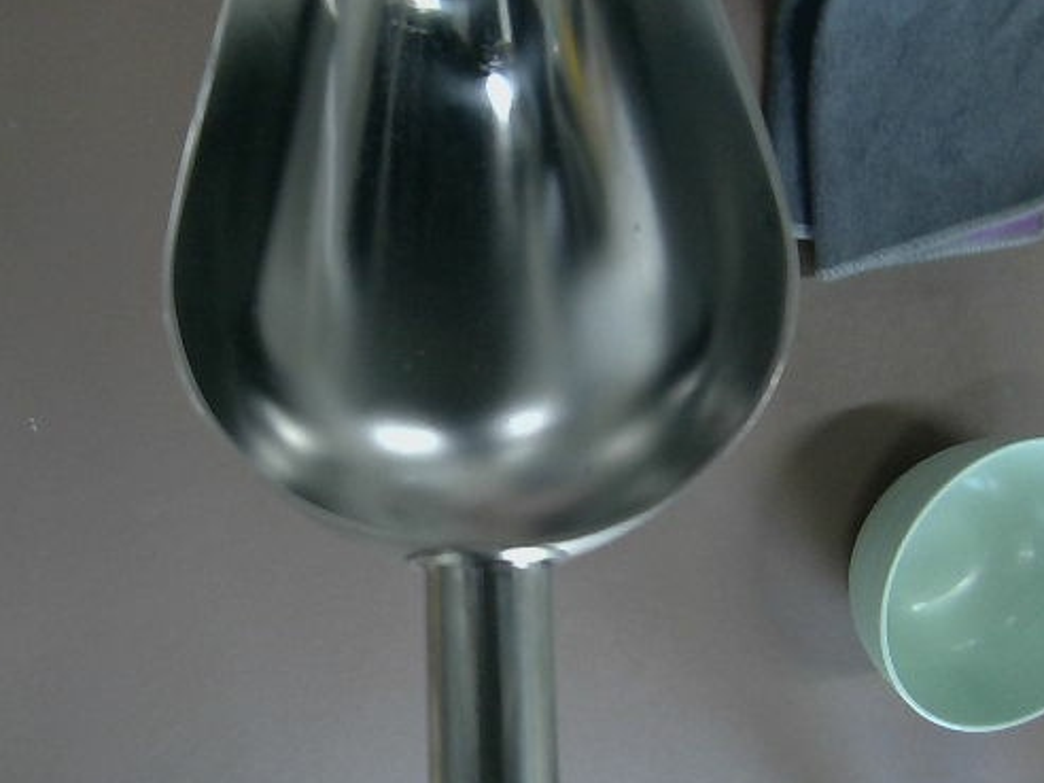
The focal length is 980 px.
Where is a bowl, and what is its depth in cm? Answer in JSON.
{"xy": [970, 552], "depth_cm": 46.2}
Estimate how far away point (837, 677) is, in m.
0.484
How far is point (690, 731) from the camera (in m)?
0.475
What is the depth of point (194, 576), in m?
0.403
